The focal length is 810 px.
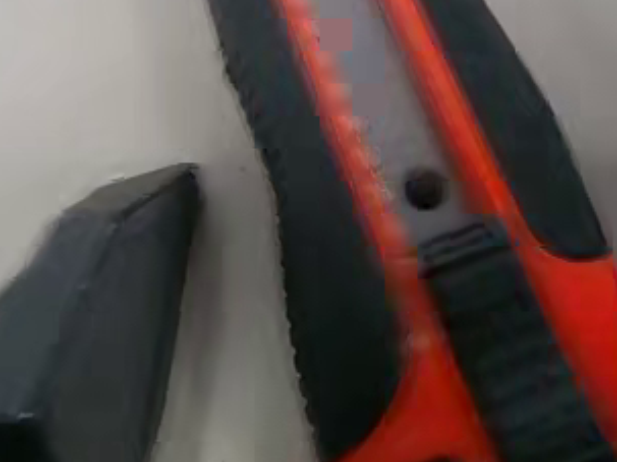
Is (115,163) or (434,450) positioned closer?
(434,450)

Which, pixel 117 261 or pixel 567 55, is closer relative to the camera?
pixel 117 261

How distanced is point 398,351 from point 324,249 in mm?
14

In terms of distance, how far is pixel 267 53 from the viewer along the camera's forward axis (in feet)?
0.32

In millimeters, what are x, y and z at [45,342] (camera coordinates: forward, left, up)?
(67, 21, -9)

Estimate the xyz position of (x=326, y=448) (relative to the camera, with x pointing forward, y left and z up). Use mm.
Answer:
(85, -2, -22)

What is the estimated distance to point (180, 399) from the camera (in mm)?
97

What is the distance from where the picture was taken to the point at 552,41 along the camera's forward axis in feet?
0.35

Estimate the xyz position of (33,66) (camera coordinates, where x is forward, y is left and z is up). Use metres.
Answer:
(0.110, 0.037, 0.023)

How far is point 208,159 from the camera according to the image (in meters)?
0.10

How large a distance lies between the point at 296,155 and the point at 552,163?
0.03 metres

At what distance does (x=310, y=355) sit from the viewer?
0.287 feet

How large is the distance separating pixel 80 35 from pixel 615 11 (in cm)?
7.5

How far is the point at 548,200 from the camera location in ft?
0.29

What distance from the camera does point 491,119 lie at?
0.09 meters

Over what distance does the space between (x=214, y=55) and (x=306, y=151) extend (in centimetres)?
2.5

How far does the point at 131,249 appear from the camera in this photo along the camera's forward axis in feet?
0.27

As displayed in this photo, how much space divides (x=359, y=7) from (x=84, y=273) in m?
0.05

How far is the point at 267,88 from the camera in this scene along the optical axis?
0.10m

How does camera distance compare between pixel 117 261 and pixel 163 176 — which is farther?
pixel 163 176
